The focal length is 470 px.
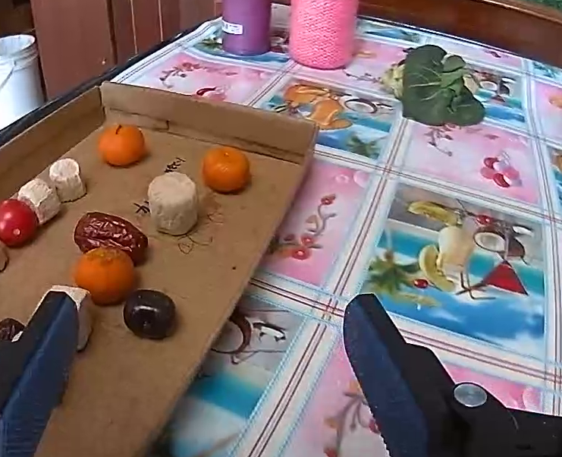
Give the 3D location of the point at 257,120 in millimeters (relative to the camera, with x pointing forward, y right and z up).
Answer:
(351, -17, 83)

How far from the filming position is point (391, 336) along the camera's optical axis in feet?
0.327

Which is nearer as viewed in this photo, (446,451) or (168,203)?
(446,451)

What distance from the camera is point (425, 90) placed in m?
0.431

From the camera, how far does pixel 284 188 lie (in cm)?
33.7

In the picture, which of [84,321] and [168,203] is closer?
[84,321]

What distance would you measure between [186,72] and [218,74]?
3.6 cm

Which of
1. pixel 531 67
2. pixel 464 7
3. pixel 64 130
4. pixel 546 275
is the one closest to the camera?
pixel 546 275

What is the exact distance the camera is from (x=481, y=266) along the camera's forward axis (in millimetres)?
293

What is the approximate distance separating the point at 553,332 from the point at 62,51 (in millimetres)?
1792

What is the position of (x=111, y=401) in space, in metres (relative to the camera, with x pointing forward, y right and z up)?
(0.201, -0.077, -0.084)

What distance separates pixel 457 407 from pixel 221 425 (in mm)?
149

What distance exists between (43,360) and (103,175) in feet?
0.881

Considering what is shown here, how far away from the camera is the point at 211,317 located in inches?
9.68

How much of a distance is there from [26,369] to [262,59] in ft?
1.683

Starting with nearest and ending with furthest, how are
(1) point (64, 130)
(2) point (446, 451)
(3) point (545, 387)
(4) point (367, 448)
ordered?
(2) point (446, 451)
(4) point (367, 448)
(3) point (545, 387)
(1) point (64, 130)

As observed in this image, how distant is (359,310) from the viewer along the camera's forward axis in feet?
0.365

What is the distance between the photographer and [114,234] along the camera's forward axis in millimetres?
253

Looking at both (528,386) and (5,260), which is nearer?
(528,386)

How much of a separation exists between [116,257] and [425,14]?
4.115ft

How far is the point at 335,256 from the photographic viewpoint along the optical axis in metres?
0.293

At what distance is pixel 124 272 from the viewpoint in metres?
0.234

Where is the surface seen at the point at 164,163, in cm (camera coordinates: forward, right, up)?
(34.7, -8.9, 4.9)
